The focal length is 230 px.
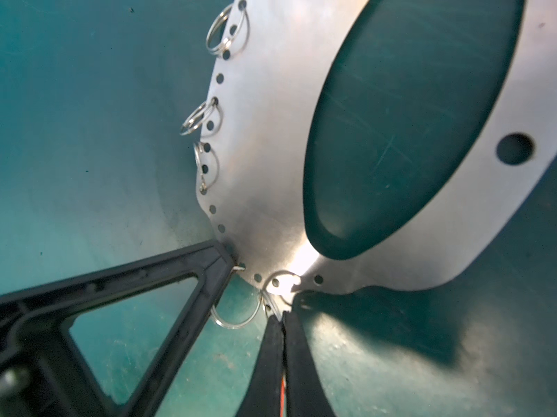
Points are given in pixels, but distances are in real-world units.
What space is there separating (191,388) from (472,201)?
0.181 meters

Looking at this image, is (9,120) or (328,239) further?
(9,120)

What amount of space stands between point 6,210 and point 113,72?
0.217 meters

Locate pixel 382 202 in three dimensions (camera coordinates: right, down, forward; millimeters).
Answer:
(40, -3, 89)

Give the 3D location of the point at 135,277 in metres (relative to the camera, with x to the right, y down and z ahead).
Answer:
(-0.050, 0.022, 0.085)

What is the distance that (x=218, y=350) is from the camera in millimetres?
141

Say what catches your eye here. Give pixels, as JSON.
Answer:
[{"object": "wire ring", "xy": [235, 320]}, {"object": "keyring", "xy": [213, 101]}]

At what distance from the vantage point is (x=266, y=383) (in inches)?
2.57

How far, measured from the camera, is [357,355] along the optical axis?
0.344 ft

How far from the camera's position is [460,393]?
0.090 metres

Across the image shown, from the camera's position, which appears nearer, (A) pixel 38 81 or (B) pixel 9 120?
(A) pixel 38 81

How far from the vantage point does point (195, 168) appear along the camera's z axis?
125 millimetres

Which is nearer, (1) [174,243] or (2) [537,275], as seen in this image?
(2) [537,275]

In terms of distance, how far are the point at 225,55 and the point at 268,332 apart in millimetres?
109

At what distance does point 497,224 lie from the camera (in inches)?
2.97

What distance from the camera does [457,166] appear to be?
77 millimetres

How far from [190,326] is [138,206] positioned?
9.9 centimetres

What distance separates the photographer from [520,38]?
2.51 inches
